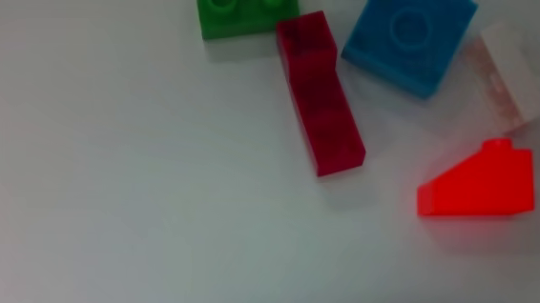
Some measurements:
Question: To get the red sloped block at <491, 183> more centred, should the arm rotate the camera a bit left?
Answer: no

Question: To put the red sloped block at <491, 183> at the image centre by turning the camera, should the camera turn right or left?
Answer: right

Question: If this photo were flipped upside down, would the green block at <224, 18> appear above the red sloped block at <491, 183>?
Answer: no

